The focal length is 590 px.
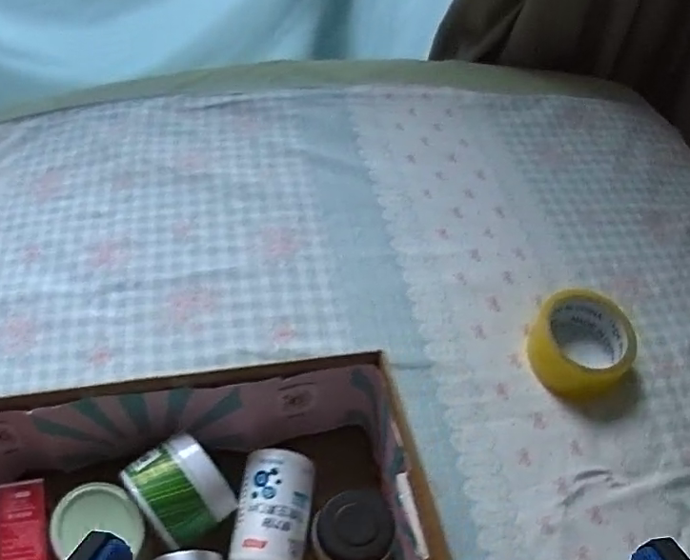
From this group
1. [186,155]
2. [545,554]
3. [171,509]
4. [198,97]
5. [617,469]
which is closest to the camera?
[171,509]

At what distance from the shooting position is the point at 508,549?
0.393 meters

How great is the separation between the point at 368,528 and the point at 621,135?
64.8 centimetres

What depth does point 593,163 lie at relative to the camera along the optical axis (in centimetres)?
69.2

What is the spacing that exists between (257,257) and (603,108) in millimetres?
554

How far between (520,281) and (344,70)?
0.408 m

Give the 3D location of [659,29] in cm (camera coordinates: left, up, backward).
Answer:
(-52.0, 45.5, -84.0)

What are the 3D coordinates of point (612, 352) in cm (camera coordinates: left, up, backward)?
(-25.0, -6.3, -50.7)

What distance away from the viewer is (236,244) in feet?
1.865

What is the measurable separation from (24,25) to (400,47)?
68.6cm

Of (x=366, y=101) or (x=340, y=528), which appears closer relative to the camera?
(x=340, y=528)

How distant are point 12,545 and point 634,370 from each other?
21.34 inches

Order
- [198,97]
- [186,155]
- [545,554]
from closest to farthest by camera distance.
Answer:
[545,554] < [186,155] < [198,97]

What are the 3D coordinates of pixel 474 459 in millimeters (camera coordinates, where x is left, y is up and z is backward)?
(-102, -141, -442)

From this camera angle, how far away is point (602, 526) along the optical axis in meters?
0.405

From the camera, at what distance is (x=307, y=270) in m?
0.551

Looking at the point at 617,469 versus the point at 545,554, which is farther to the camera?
the point at 617,469

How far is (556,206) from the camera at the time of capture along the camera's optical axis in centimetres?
63.5

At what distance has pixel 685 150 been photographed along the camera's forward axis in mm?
766

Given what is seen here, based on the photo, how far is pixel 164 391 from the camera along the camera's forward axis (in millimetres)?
368

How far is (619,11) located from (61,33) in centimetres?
92.5

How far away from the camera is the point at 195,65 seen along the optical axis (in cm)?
99.5

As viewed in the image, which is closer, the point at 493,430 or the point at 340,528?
the point at 340,528
